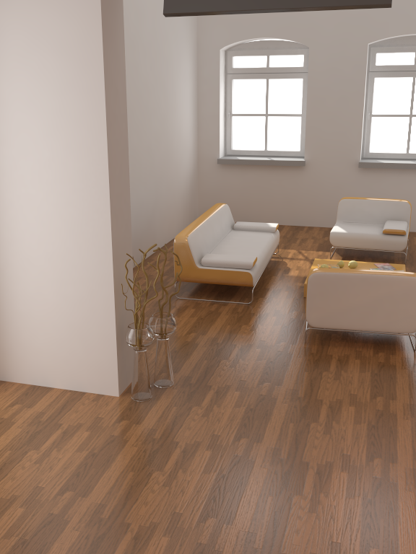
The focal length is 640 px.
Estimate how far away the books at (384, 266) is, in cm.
710.7
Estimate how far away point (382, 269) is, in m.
6.955
